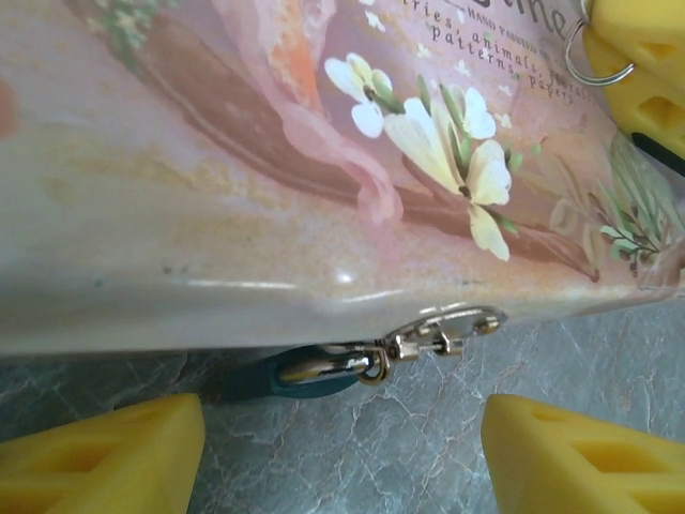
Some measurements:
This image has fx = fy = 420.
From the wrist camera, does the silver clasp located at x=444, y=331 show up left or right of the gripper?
Right!
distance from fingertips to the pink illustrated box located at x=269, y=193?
approx 6.4 centimeters
